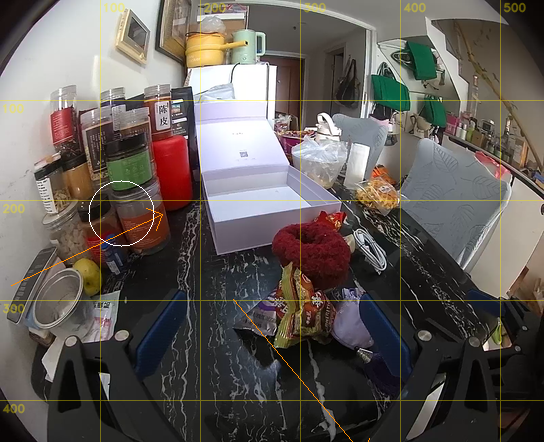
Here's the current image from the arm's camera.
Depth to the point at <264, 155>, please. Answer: 20.1in
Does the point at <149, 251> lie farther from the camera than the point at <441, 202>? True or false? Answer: False
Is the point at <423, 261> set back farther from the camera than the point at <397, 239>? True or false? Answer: False
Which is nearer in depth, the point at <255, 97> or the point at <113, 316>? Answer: The point at <113, 316>
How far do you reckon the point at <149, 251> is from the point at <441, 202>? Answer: 32.4in
